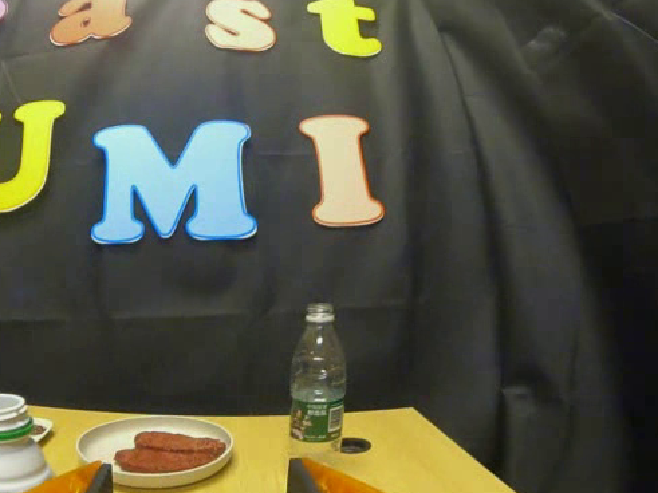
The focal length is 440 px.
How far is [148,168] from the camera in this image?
2.750 feet

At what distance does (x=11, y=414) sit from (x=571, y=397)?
90.9 centimetres

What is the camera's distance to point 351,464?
1.542 ft

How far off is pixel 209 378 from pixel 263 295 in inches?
8.64

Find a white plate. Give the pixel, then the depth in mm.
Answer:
(156,452), 454 mm

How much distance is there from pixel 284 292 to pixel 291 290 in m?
0.015

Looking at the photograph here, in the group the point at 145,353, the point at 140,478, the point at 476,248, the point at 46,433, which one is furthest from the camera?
the point at 476,248

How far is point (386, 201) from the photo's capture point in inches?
37.25

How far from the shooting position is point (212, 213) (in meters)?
0.856

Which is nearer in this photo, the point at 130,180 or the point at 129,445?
the point at 129,445

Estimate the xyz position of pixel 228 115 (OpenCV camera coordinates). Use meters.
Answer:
(-0.201, -0.329, 0.901)

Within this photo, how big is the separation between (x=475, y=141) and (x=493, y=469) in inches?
31.77

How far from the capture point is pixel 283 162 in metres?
0.911

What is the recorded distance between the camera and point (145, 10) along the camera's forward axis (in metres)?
0.905

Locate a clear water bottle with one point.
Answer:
(319, 387)

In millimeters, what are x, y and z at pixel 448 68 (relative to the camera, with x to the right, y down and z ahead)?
(325, -503, 992)

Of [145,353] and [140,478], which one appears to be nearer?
[140,478]

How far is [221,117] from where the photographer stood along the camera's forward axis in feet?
2.941

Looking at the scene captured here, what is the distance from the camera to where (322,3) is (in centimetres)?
102.2
